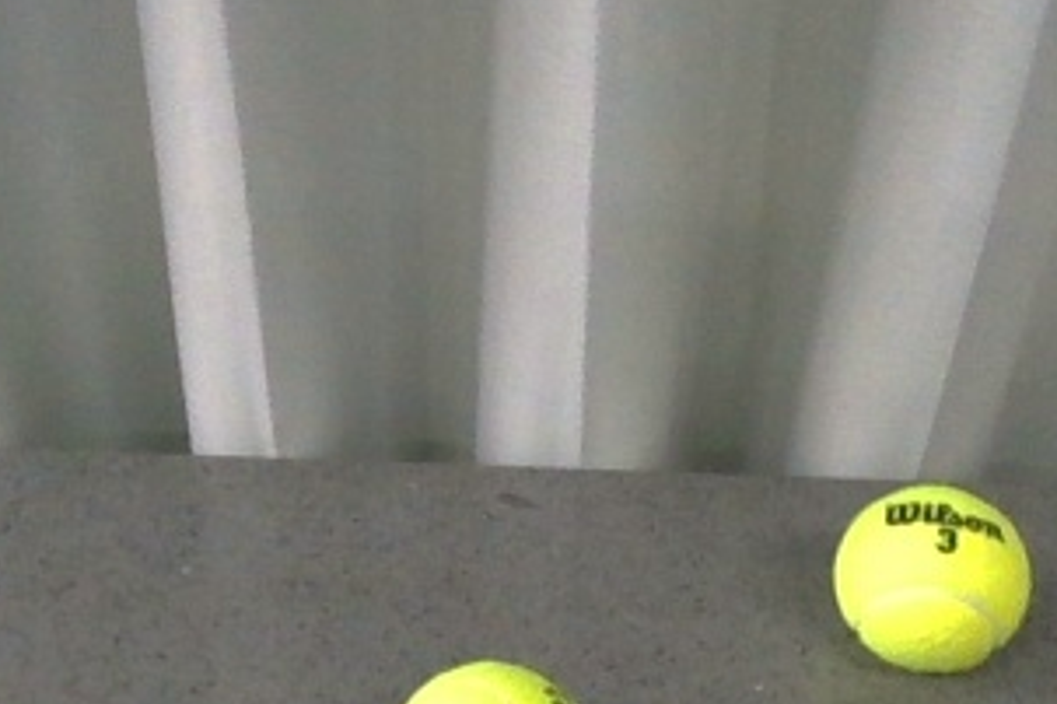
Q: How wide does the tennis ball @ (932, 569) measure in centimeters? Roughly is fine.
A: A grasp on the tennis ball @ (932, 569) requires a jaw opening of about 7 centimetres.
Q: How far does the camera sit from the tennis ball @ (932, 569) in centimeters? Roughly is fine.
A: From the viewpoint of this photo, the tennis ball @ (932, 569) is 49 centimetres away.
